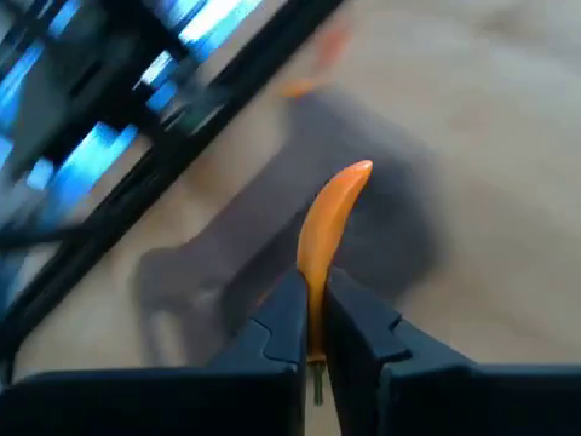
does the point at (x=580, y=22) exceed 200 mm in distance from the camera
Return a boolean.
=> true
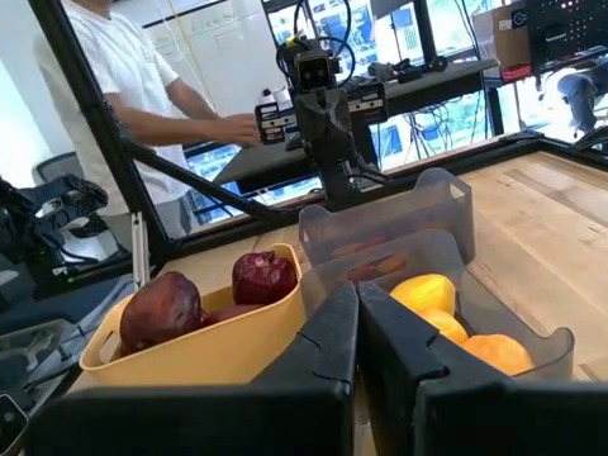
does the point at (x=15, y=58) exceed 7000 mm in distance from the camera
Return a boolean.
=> false
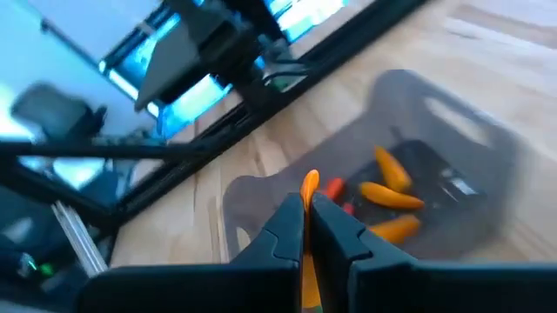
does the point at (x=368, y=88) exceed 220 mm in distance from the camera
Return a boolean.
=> true
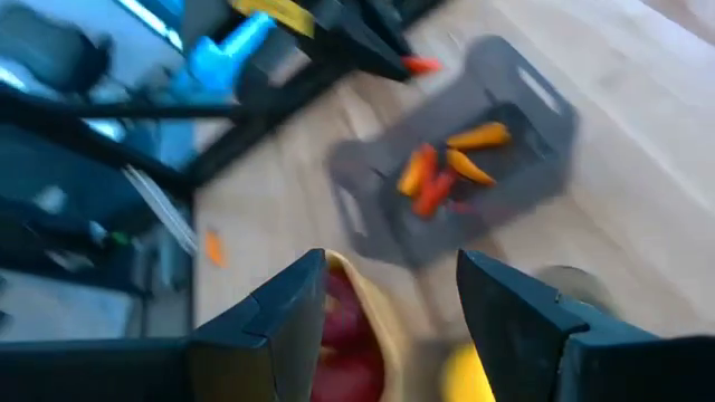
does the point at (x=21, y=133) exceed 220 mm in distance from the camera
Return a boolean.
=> true
